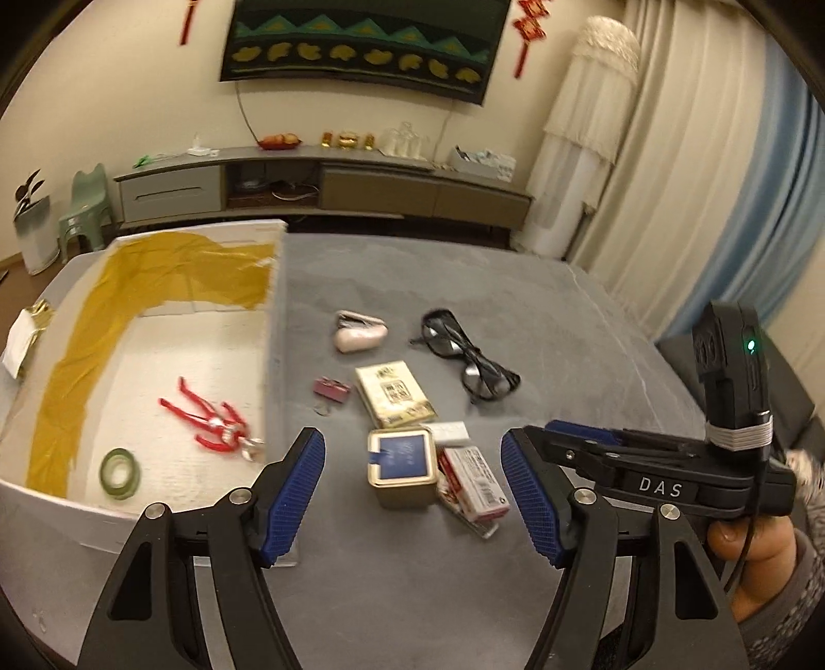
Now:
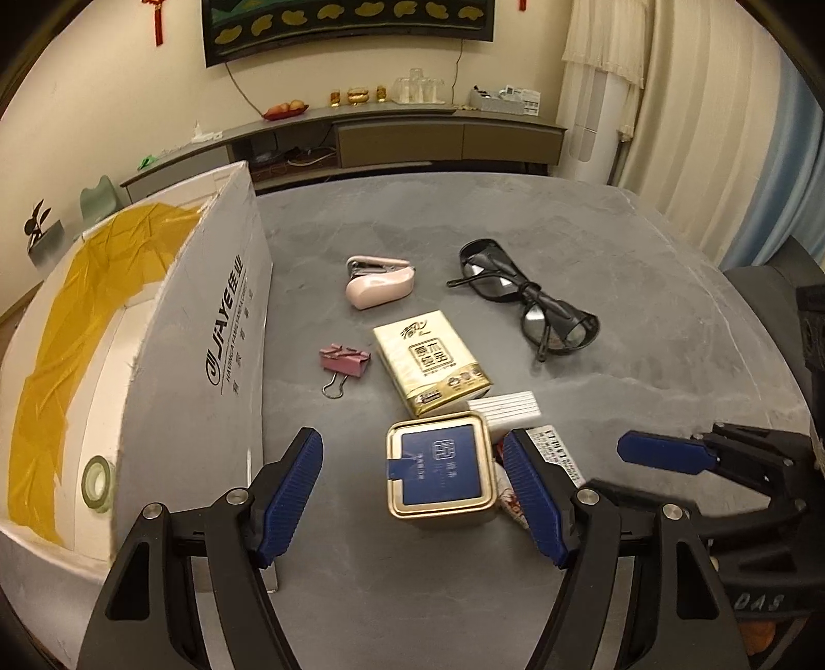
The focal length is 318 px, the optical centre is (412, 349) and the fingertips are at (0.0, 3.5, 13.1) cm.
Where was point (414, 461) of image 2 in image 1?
[386, 453]
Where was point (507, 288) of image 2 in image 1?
[455, 349]
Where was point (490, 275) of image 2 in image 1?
[443, 338]
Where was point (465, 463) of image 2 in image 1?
[419, 457]
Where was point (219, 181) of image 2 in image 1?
[261, 232]
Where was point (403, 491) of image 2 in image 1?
[379, 471]
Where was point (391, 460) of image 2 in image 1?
[371, 452]
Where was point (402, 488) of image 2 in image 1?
[378, 469]
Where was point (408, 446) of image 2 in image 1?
[383, 444]
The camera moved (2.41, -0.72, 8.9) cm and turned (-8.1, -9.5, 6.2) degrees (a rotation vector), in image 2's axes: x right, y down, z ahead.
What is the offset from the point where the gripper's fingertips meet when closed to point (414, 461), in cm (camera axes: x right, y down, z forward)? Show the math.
Same point in image 1: (386, 453)
Lens distortion: small
Without the rotation = (386, 453) rotated by (8.1, 9.5, -6.2) degrees = (447, 405)
Shift in y = 405 - 461 = -56 px
Pixels from centre = 405 - 349 = 56 px
Depth = (focal length × move down - pixels from centre × move ahead) / shift = (318 × (-0.72) - 56 × 8.9) / (-56) = (-228.96 - 498.4) / (-56) = -727.36 / (-56) = 13.0 cm
Right of the camera ≈ 0.1 cm
Down from the camera ≈ 4.8 cm
From the fingertips = (right, down, depth) - fingertips = (0.1, 4.8, 13.0) - (0.0, 3.5, 13.1) = (0.1, 1.3, -0.1) cm
Between the fingers? maybe
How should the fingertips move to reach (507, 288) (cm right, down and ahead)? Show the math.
Same point in image 1: (455, 349)
Lens distortion: small
Without the rotation = (455, 349) rotated by (8.1, 9.5, -6.2) degrees = (508, 295)
Shift in y = 295 - 288 = 7 px, too small to triangulate
Depth ≈ 26.7 cm
Right of the camera ≈ 8.4 cm
Down from the camera ≈ -5.3 cm
From the fingertips = (right, down, depth) - fingertips = (8.4, -5.3, 26.7) - (0.0, 3.5, 13.1) = (8.4, -8.8, 13.6) cm
Between the fingers? no
